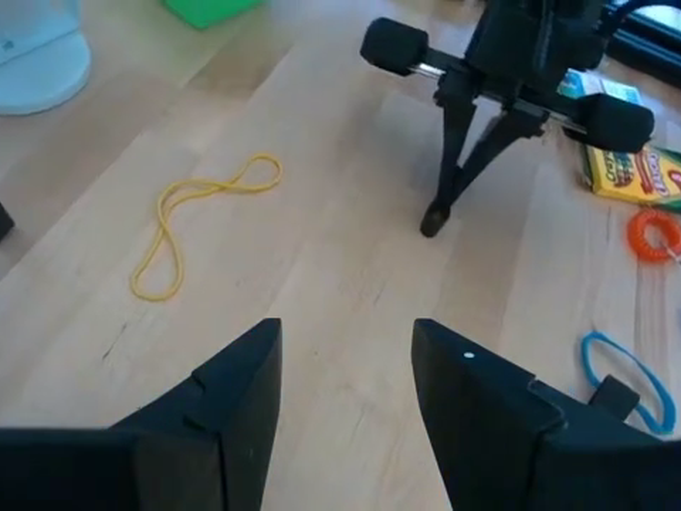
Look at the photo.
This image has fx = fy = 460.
<question>left/right distance from the fingertips to the orange coil @ (650, 254)
A. 10.2 in to the left
B. 10.2 in to the right</question>
<answer>B</answer>
<question>tool tip to the white cup-like lamp @ (4, 56), in tool frame
A. 8.6 in to the right, 3.2 in up, 9.7 in forward
B. 8.6 in to the left, 3.2 in up, 9.7 in forward
C. 8.6 in to the right, 3.2 in down, 9.7 in forward
D. 8.6 in to the left, 3.2 in down, 9.7 in forward</question>
<answer>B</answer>
<question>how far till the fingertips are even with the orange coil @ (650, 254)
A. 9.4 in
B. 5.1 in</question>
<answer>A</answer>
